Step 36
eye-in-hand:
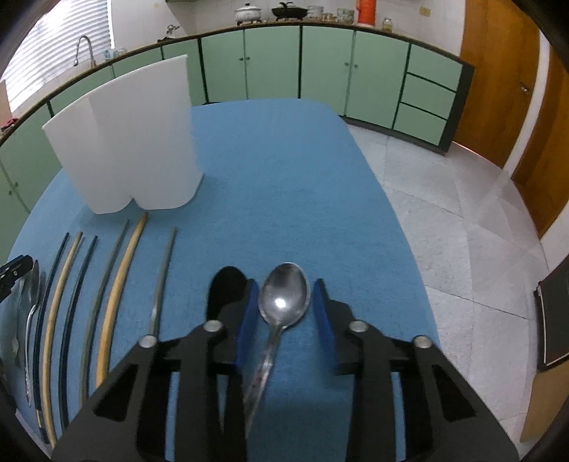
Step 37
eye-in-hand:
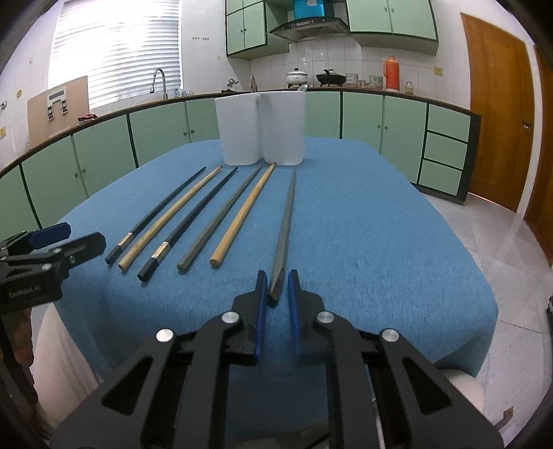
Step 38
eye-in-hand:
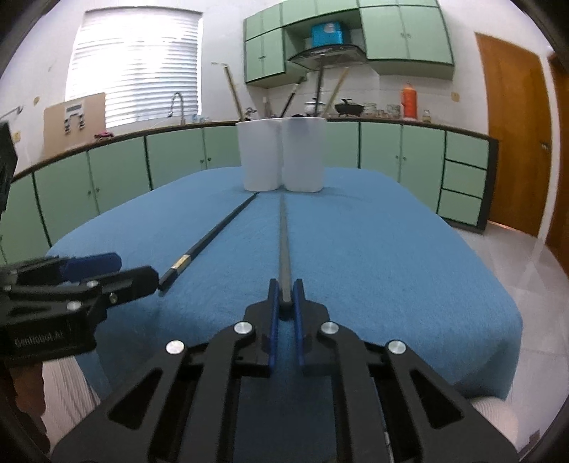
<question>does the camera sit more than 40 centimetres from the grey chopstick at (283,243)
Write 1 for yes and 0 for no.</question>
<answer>0</answer>
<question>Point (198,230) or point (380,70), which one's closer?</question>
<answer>Pretty sure it's point (198,230).</answer>
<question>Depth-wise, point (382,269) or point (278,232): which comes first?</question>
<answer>Point (382,269).</answer>
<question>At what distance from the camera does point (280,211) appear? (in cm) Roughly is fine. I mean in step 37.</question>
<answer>It's about 21 centimetres away.</answer>
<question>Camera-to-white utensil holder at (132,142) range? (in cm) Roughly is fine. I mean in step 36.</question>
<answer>About 12 centimetres.</answer>
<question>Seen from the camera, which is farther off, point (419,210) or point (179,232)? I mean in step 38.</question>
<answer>The farther one is point (419,210).</answer>
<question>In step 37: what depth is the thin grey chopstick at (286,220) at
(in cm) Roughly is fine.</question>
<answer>18 centimetres, roughly.</answer>
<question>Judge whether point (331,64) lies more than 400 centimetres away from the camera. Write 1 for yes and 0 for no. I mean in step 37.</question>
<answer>0</answer>
